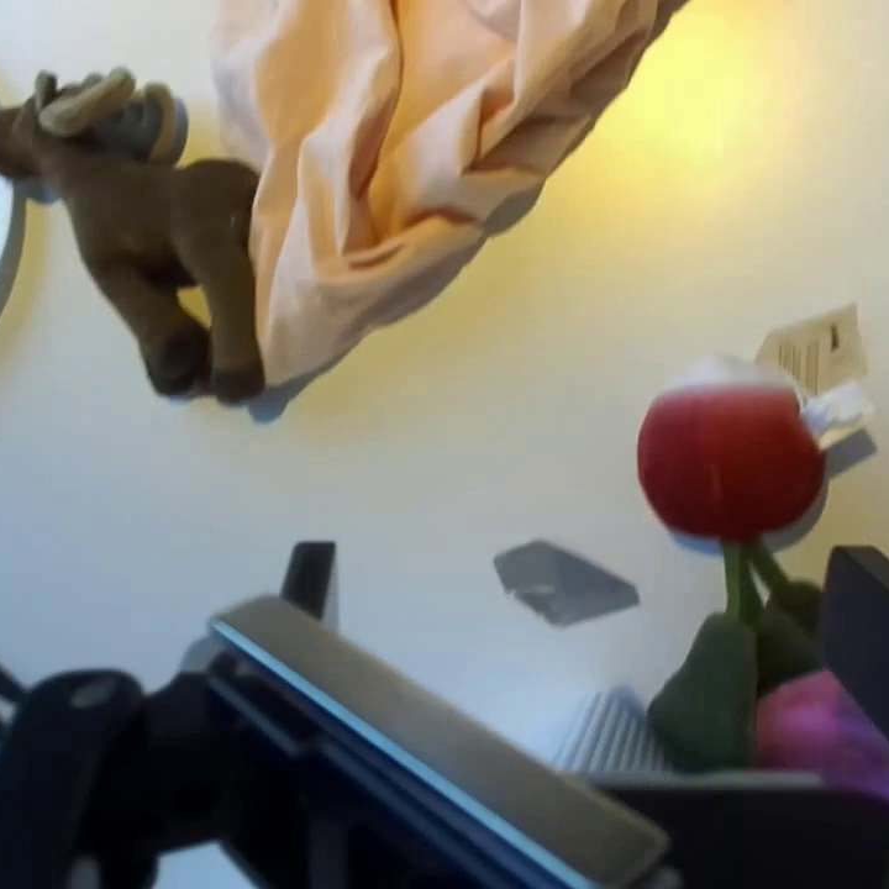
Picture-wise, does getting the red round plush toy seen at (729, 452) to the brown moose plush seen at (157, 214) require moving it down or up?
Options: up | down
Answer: up
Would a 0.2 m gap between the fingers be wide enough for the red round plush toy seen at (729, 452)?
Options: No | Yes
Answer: Yes
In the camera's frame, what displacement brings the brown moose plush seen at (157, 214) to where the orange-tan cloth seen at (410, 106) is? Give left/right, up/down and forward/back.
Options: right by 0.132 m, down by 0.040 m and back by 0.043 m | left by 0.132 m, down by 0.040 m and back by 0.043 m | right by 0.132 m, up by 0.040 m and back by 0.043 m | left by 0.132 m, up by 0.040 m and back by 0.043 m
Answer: right by 0.132 m, up by 0.040 m and back by 0.043 m
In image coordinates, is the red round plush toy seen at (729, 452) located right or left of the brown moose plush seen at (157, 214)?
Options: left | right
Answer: right
